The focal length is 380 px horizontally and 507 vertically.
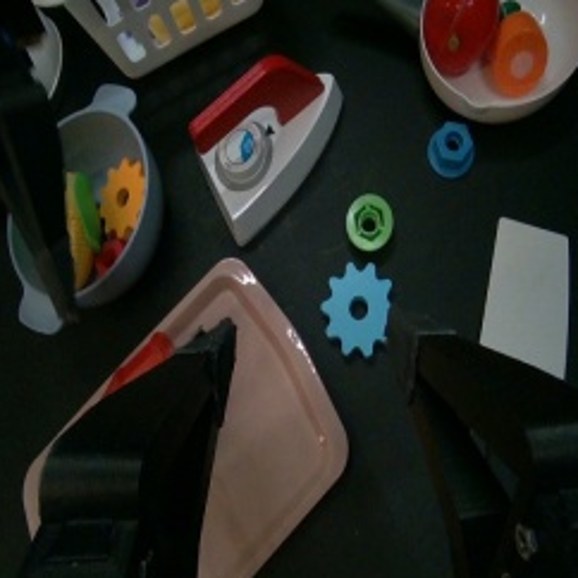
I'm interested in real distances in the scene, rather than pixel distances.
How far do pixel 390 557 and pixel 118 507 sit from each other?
8.64 inches

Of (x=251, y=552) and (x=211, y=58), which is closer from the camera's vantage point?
(x=251, y=552)

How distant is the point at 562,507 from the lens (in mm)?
69

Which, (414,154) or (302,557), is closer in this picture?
(302,557)

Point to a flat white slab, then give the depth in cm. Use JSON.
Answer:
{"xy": [531, 297], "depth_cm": 26.4}

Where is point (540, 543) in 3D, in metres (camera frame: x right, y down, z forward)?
(0.046, 0.035, 0.068)

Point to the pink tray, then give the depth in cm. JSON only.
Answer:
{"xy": [268, 423], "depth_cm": 27.7}

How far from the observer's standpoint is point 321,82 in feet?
1.019

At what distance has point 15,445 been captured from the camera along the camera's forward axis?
31.6cm

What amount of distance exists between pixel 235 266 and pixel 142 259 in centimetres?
7.6

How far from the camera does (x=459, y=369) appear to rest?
94 millimetres

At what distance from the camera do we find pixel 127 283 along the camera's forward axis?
0.305 meters

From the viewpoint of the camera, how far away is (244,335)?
298 mm

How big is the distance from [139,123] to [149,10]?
80 millimetres

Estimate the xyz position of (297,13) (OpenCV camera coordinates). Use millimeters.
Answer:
(9, -211, 378)

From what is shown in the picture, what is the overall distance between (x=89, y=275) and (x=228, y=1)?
0.763 feet

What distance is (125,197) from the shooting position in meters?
0.336

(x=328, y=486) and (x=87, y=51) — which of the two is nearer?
(x=328, y=486)

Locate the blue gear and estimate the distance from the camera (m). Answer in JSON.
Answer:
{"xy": [361, 309], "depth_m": 0.287}

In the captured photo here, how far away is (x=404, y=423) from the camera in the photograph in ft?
0.853
